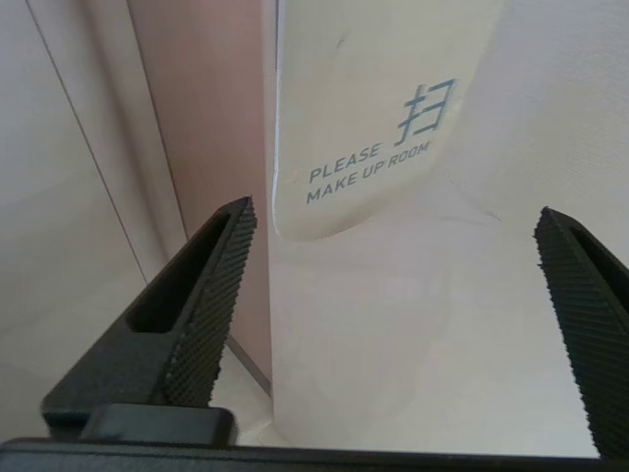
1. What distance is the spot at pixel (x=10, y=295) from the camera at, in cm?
62.0 centimetres
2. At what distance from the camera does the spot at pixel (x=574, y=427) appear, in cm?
22.5 centimetres
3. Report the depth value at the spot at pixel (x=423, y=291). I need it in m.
0.266 metres
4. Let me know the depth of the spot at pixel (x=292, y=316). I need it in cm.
48.3 centimetres
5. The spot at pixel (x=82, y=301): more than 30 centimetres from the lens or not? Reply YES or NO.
YES
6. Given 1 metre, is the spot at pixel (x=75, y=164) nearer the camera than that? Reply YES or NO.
YES
